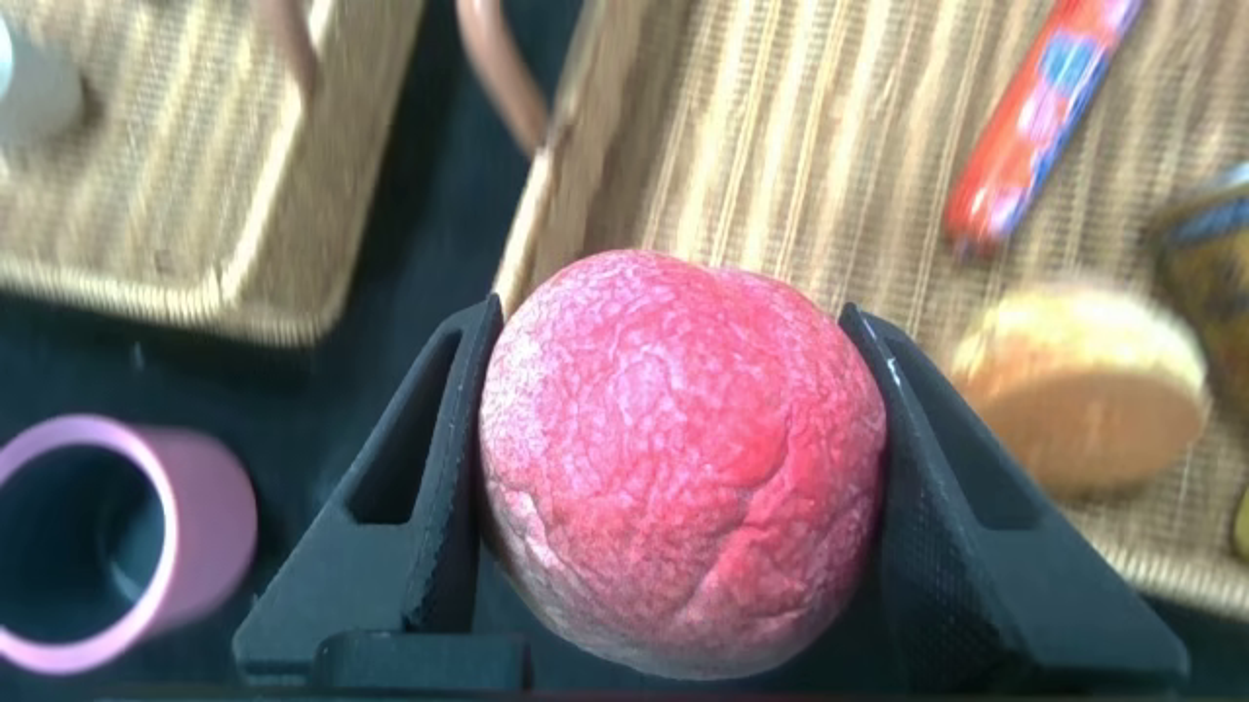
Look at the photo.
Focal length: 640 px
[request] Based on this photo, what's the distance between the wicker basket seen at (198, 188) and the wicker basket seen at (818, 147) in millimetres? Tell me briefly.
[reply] That's roughly 308 mm.
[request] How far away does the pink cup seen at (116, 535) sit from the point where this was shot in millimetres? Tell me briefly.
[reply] The depth is 288 mm.
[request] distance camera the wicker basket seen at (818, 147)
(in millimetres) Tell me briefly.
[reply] Maybe 283 mm.
